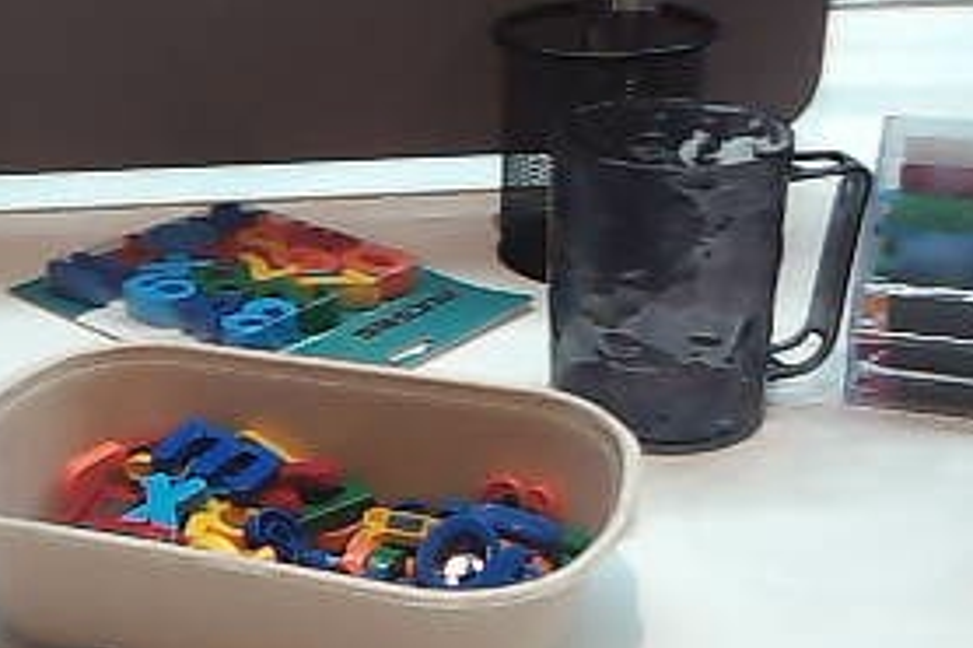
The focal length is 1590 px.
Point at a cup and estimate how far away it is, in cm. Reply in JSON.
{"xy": [663, 183], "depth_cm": 48.0}
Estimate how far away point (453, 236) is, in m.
0.70
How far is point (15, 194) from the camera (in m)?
0.76
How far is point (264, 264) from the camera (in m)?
0.64
